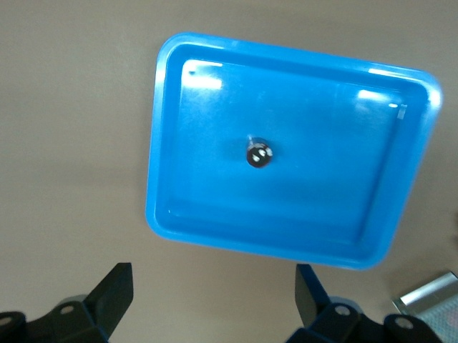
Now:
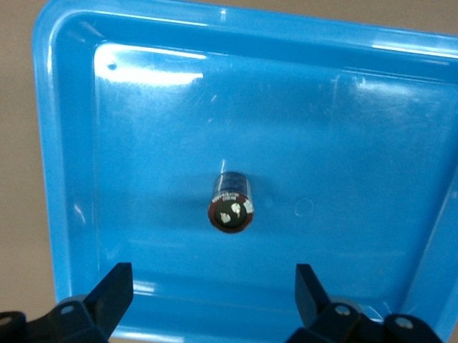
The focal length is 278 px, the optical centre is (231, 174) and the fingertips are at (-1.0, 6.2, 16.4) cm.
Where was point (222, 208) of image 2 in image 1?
[254, 152]
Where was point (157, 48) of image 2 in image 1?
[220, 64]
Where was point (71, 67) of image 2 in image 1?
[173, 72]
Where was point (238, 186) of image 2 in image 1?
[263, 142]
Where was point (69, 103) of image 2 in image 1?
[169, 92]
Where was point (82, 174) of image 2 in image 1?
[169, 135]
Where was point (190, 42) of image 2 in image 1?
[242, 62]
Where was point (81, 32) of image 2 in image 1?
[181, 53]
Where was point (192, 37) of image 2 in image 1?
[243, 59]
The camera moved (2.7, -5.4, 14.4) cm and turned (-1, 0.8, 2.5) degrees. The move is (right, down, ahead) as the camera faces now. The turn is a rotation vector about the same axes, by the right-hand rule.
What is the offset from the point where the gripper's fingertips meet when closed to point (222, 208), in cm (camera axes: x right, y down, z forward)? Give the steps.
In image 1: (254, 152)
Lens distortion: small
Without the rotation = (254, 152) rotated by (1, -0.8, -2.5) degrees = (249, 146)
Disparity in y = 146 - 208 = -62 px
Pixels from centre = 146 - 174 = -28 px
Depth = (focal length * move down - pixels from centre * move ahead) / disparity = (278 * (-5.4) - (-28) * 14.4) / (-62) = (-1501.2 - (-403.2)) / (-62) = -1098 / (-62) = 17.7 cm
Right of the camera = (x - centre x) * depth / focal length = (222 - 231) * 17.7 / 278 = -0.6 cm
Down from the camera = (y - centre y) * depth / focal length = (208 - 174) * 17.7 / 278 = 2.2 cm
From the fingertips = (right, down, depth) - fingertips = (-0.6, 2.2, 17.7) - (-1.0, 6.2, 16.4) = (0.4, -4.0, 1.3) cm
Would closing now pinch that exact spot? no
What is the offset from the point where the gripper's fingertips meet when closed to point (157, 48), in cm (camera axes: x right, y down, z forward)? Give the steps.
In image 1: (220, 64)
Lens distortion: small
Without the rotation = (220, 64) rotated by (1, -0.8, -2.5) degrees = (211, 59)
Disparity in x = 211 - 157 = 54 px
Pixels from centre = 211 - 231 = -20 px
Depth = (focal length * move right - pixels from centre * move ahead) / disparity = (278 * 2.7 - (-20) * 14.4) / 54 = (750.6 - (-288)) / 54 = 1038.6 / 54 = 19.2 cm
Right of the camera = (x - centre x) * depth / focal length = (157 - 231) * 19.2 / 278 = -5.1 cm
Down from the camera = (y - centre y) * depth / focal length = (48 - 174) * 19.2 / 278 = -8.7 cm
From the fingertips = (right, down, depth) - fingertips = (-5.1, -8.7, 19.2) - (-1.0, 6.2, 16.4) = (-4.1, -14.9, 2.8) cm
Would closing now pinch that exact spot? no
